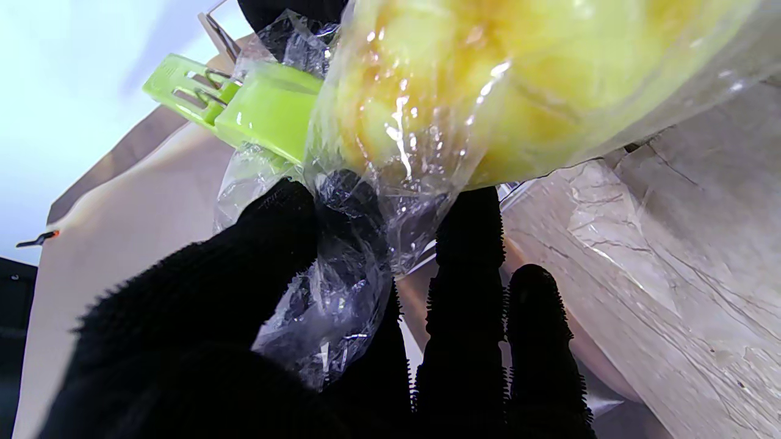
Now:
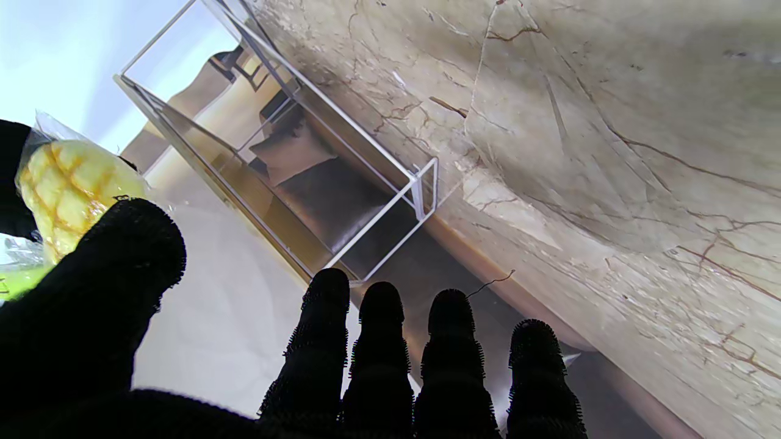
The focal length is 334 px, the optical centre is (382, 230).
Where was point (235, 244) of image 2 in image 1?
hidden
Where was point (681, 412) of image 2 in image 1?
out of view
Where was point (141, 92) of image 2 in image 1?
[225, 37]
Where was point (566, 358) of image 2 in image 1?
[607, 403]
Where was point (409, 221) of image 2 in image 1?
hidden
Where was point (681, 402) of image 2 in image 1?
out of view
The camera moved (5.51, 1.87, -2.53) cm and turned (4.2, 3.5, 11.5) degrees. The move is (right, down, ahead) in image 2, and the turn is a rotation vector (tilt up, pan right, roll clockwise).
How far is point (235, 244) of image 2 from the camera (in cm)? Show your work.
In image 1: hidden, so can't triangulate
Depth by eye ≈ 71.5 cm
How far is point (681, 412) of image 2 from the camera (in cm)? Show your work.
In image 1: out of view, so can't triangulate
Depth by eye ≈ 36.7 cm
